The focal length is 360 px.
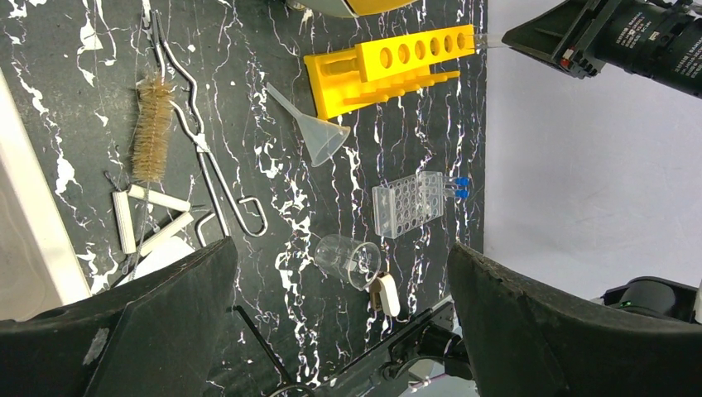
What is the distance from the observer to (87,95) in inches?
11.16

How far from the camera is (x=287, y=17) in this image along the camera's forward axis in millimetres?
398

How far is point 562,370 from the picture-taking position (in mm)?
70

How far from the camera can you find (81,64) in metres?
0.278

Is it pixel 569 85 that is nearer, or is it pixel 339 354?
pixel 339 354

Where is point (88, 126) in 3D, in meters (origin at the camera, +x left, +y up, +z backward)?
(0.208, 0.062, -0.286)

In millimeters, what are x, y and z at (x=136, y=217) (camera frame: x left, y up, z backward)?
(187, -14, -319)

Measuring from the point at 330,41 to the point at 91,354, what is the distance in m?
0.443

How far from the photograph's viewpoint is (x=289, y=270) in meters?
0.446

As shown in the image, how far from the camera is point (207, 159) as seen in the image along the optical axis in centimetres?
35.7

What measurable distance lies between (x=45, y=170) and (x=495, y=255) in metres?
0.810

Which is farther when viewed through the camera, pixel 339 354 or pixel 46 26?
pixel 339 354

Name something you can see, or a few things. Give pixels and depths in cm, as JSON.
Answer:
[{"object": "brown brush", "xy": [152, 136], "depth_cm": 30.4}]

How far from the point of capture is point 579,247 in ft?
2.304

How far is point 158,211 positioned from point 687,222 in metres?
0.781

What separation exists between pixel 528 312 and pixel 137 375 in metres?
0.091

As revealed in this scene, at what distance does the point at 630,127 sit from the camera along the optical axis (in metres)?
0.605

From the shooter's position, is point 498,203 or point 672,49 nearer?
point 672,49
